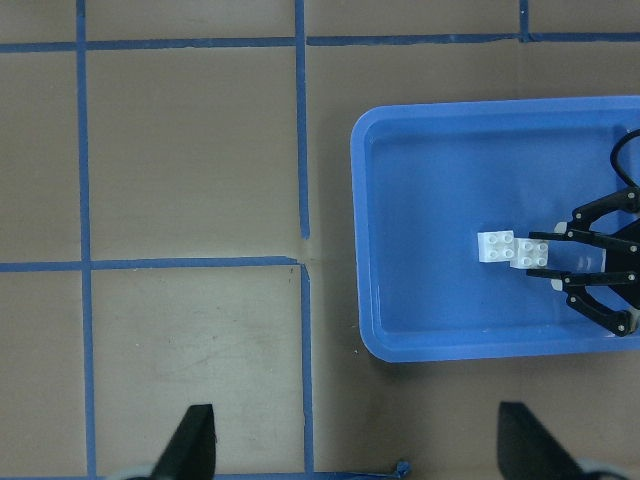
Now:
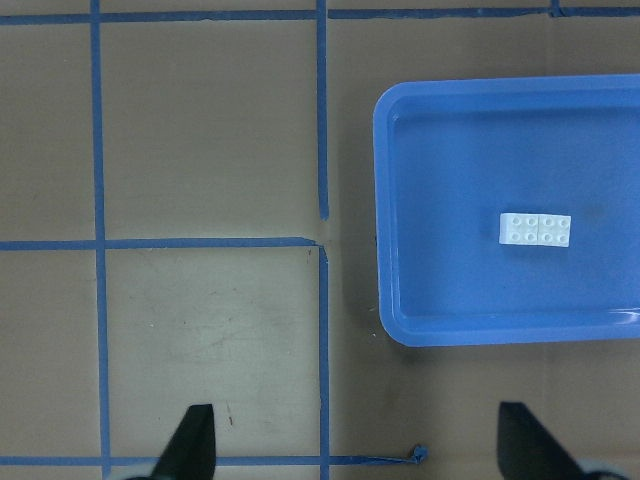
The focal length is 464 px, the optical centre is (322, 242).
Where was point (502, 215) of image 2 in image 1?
[479, 234]
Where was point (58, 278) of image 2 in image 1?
[44, 299]
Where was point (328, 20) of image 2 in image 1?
[307, 47]
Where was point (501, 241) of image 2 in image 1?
[480, 259]
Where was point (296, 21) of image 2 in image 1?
[276, 48]
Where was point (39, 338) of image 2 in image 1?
[25, 359]
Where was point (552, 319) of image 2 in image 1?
[529, 333]
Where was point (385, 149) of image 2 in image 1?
[363, 170]
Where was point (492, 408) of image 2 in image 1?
[473, 422]
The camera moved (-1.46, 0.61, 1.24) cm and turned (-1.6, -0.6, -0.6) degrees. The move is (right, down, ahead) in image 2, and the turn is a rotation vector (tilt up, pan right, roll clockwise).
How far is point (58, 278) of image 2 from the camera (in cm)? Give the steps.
In image 1: (44, 299)
Lens distortion: small
With the camera's turn undone = (44, 299) rotated by (1.6, 0.6, 0.6) degrees = (51, 283)
Parallax in x = 51 - 58 = -7 px, too small to triangulate
Depth by eye ≈ 50.4 cm
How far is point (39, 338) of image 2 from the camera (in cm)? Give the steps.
In image 1: (25, 359)
Lens distortion: small
With the camera's turn undone = (25, 359) rotated by (1.6, 0.6, 0.6) degrees = (33, 342)
Parallax in x = 33 - 39 = -6 px, too small to triangulate
Depth by eye ≈ 50.6 cm
